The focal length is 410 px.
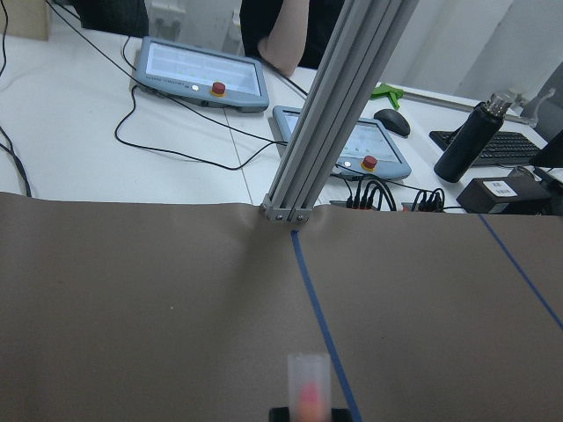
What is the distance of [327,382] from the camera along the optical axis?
0.145m

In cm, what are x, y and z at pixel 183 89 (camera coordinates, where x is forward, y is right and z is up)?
(88.6, -21.3, 26.8)

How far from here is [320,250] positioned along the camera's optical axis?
56.4cm

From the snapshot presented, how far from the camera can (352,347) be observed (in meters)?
0.470

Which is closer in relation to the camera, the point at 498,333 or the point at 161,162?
the point at 498,333

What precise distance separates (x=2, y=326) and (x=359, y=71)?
1.392 ft

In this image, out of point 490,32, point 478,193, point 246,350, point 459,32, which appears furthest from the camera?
point 459,32

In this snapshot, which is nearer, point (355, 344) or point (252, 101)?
point (355, 344)

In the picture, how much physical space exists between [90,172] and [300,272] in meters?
0.401

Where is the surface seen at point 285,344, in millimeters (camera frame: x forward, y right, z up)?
(447, 4, -144)

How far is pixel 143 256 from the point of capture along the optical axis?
468mm

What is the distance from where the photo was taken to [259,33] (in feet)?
3.790

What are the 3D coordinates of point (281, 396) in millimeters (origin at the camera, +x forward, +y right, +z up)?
(405, 0, -183)

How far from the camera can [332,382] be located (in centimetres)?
43.3

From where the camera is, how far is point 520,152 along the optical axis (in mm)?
1244

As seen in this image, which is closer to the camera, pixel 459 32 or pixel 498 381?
pixel 498 381

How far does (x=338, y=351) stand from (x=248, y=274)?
13.7 cm

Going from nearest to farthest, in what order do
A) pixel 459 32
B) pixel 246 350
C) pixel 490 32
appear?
pixel 246 350 → pixel 490 32 → pixel 459 32

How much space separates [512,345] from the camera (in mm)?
552

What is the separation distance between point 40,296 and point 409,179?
804 mm

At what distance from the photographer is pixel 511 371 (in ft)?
1.706

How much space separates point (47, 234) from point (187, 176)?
12.76 inches

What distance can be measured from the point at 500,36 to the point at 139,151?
201.8 centimetres
